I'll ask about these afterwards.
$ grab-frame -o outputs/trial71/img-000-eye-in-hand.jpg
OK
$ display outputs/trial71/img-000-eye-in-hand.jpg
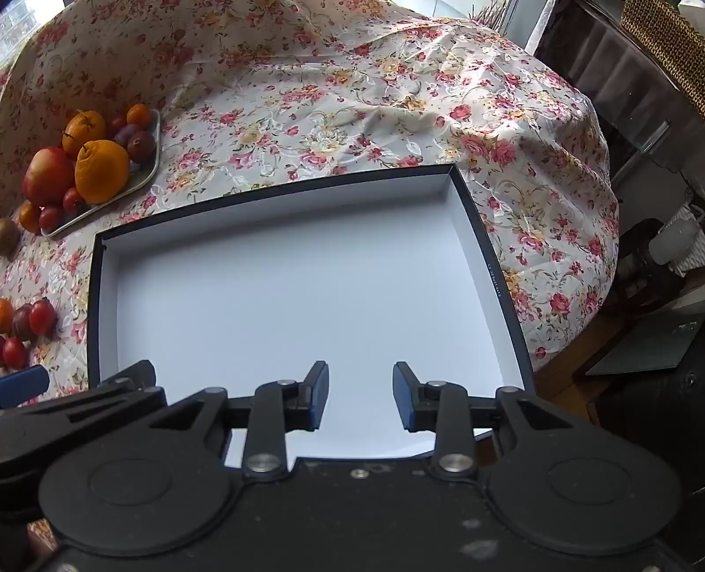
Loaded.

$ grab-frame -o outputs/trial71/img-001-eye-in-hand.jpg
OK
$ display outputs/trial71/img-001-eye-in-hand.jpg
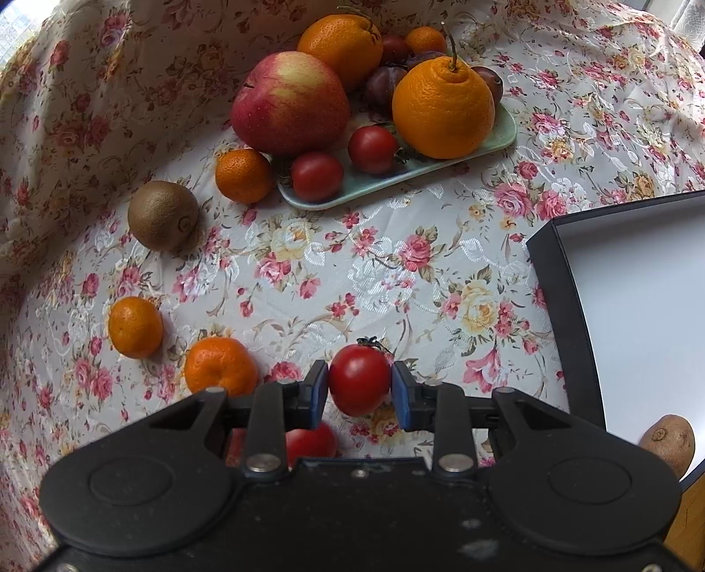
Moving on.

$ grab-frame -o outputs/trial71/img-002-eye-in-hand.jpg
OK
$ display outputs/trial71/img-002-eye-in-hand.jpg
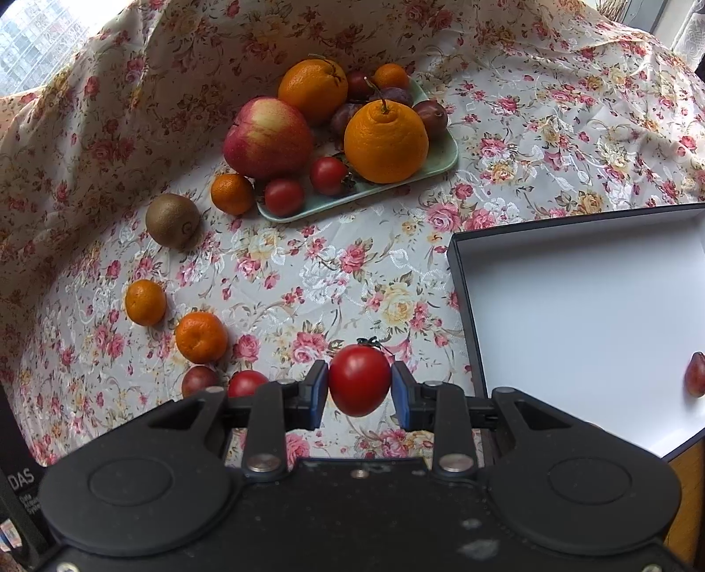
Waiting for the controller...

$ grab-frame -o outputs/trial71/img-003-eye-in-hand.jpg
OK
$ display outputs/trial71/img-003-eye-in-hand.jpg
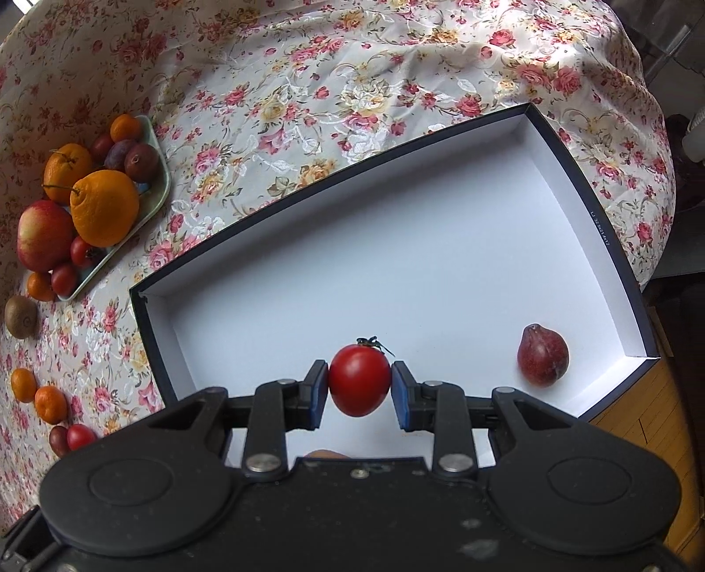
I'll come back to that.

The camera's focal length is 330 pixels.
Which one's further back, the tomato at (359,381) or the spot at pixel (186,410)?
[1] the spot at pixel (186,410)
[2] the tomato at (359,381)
[2]

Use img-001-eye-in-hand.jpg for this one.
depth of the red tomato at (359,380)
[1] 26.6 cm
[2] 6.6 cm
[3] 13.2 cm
[3]

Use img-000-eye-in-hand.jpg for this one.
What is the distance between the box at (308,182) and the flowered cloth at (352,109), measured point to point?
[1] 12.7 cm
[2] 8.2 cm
[1]

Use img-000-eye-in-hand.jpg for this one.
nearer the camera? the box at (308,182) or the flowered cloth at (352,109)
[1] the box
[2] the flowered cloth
[1]

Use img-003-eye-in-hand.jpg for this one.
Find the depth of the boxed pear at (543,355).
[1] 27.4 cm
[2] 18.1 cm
[2]

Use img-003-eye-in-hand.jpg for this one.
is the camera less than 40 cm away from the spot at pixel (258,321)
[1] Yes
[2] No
[1]

